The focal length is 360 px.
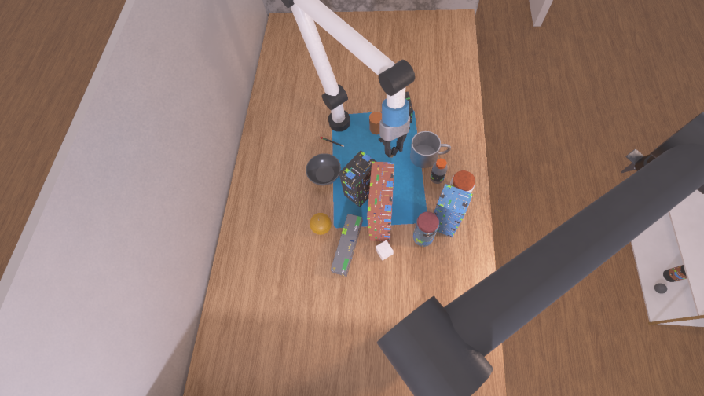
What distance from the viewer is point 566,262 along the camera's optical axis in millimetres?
404

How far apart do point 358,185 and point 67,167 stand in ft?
2.119

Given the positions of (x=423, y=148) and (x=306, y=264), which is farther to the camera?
(x=423, y=148)

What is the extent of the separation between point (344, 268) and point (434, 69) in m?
0.820

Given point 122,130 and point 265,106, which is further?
point 265,106

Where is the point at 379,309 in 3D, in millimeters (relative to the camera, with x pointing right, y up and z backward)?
(77, -316, -1035)

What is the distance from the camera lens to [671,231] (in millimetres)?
1826

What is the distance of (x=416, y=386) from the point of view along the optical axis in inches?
13.89

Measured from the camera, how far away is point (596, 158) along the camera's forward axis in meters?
2.026

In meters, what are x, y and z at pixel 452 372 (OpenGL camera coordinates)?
(0.094, -0.162, -0.338)

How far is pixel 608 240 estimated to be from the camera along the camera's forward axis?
16.65 inches

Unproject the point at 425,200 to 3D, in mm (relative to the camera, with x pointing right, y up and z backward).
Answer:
(233, -9, -1154)

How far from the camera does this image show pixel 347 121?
1.258 meters

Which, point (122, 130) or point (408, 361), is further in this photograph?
point (122, 130)

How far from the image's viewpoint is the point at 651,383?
158.3cm

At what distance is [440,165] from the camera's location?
108.9 centimetres

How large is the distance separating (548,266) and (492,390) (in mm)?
690

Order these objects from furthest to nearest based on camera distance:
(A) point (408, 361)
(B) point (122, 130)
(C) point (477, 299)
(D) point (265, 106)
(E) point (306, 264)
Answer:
(D) point (265, 106) > (E) point (306, 264) > (B) point (122, 130) > (C) point (477, 299) > (A) point (408, 361)

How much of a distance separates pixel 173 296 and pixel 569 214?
1882 millimetres

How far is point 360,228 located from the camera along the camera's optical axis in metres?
1.121

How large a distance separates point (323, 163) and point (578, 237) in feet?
2.947

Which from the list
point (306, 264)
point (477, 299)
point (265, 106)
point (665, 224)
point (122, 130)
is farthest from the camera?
point (665, 224)

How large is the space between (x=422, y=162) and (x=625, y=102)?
1.766 metres
